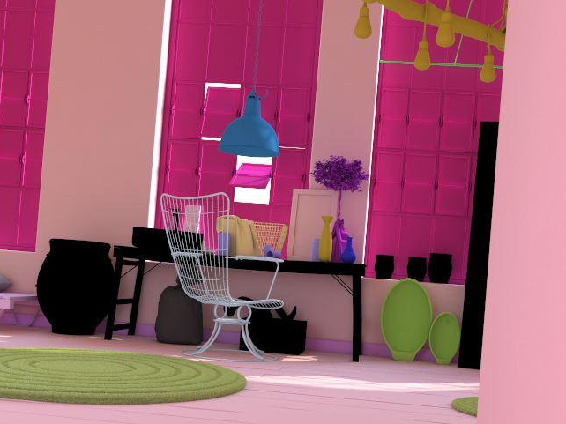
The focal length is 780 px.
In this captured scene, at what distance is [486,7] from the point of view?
7.40m

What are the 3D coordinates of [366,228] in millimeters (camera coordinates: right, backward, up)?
(782, -7320, -158)

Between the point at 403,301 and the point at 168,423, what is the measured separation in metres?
4.01

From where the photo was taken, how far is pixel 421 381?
5.43m

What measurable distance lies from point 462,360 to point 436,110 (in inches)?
93.2

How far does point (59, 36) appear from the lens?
305 inches

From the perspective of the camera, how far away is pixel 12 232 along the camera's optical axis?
25.8 ft

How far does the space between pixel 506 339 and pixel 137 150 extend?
5.91 m

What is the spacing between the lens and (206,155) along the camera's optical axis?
765 cm

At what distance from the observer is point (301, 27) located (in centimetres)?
763

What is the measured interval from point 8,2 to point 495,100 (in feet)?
16.0

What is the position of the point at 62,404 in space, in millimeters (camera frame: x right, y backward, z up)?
(-1016, -3575, -884)

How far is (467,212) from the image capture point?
7240mm

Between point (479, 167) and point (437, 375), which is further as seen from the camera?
point (479, 167)

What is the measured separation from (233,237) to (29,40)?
305cm

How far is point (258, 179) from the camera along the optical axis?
24.5 ft

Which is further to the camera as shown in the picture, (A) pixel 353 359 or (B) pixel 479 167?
(B) pixel 479 167

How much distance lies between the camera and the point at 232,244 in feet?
22.6

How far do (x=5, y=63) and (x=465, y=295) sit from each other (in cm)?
505

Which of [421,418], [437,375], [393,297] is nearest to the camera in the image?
[421,418]

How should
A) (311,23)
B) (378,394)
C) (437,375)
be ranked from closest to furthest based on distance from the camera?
(378,394) → (437,375) → (311,23)

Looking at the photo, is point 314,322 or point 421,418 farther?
point 314,322

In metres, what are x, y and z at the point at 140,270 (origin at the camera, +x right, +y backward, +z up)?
(-1.33, -7.33, -0.55)
